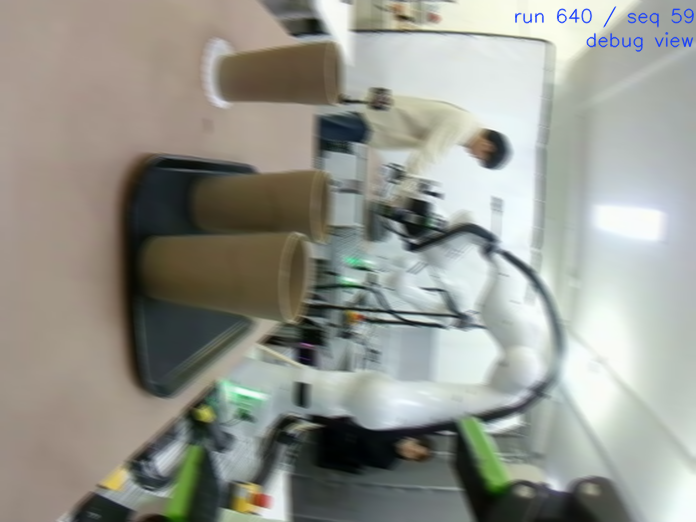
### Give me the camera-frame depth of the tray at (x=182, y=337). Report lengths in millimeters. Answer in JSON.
{"result_mm": 508}

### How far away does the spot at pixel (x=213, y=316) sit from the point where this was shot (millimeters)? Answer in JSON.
{"result_mm": 592}

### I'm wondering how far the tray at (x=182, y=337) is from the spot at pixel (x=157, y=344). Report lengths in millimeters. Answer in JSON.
{"result_mm": 59}

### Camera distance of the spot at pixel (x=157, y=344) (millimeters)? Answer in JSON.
{"result_mm": 449}

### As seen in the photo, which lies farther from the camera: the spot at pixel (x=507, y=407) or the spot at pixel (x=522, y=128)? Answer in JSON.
{"result": "spot at pixel (x=522, y=128)"}

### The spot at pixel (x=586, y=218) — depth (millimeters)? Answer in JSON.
{"result_mm": 3410}

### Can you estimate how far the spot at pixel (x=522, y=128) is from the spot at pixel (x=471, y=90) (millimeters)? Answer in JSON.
{"result_mm": 512}

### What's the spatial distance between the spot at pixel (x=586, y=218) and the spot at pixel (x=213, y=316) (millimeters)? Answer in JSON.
{"result_mm": 3587}

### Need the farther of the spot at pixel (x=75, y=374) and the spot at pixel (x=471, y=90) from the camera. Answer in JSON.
{"result": "spot at pixel (x=471, y=90)"}

